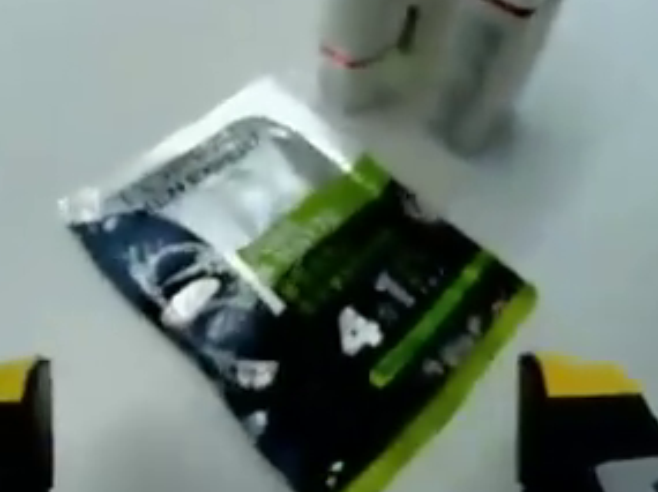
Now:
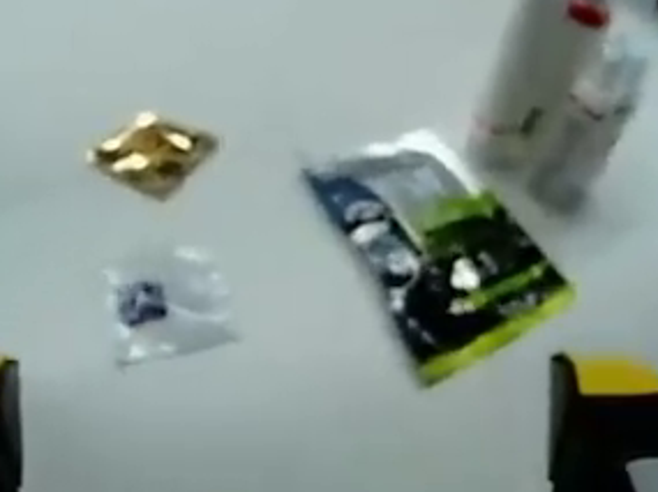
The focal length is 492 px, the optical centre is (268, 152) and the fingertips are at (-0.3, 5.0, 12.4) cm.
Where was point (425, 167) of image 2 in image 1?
[261, 145]
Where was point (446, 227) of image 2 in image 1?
[316, 249]
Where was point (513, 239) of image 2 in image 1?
[422, 225]
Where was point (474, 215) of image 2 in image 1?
[357, 212]
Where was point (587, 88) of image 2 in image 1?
out of view
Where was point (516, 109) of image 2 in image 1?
[382, 26]
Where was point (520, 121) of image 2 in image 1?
[393, 37]
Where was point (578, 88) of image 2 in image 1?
out of view
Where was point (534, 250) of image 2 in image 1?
[457, 235]
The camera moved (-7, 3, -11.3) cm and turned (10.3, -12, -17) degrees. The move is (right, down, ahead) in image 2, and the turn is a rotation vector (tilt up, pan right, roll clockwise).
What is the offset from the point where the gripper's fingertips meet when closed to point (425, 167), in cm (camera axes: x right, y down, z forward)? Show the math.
Same point in image 1: (261, 145)
Lens distortion: small
Corrected for the turn = (261, 145) rotated by (-10.3, 12, 17) degrees = (354, 248)
Disparity in y = 248 − 167 = 81 px
Pixels from centre = 248 − 152 = 96 px
Depth = (focal length × move down − pixels from centre × move ahead) / disparity = (492 × 3 − 96 × (-11.3)) / 81 = (1476 − (-1084.8)) / 81 = 2560.8 / 81 = 31.6 cm
Right of the camera ≈ 10.5 cm
Down from the camera ≈ 1.0 cm
Offset = (right, down, depth) − fingertips = (10.5, 1.0, 31.6) − (-0.3, 5.0, 12.4) = (10.8, -4.0, 19.2) cm
Between the fingers? no
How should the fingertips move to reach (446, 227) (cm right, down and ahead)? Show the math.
Same point in image 1: (316, 249)
Lens distortion: small
Corrected for the turn = (316, 249) rotated by (-10.3, 12, 17) degrees = (380, 377)
Disparity in y = 377 − 227 = 150 px
Pixels from centre = 377 − 152 = 225 px
Depth = (focal length × move down − pixels from centre × move ahead) / disparity = (492 × 3 − 225 × (-11.3)) / 150 = (1476 − (-2542.5)) / 150 = 4018.5 / 150 = 26.8 cm
Right of the camera ≈ 10.3 cm
Down from the camera ≈ 4.3 cm
Offset = (right, down, depth) − fingertips = (10.3, 4.3, 26.8) − (-0.3, 5.0, 12.4) = (10.6, -0.7, 14.4) cm
Between the fingers? no
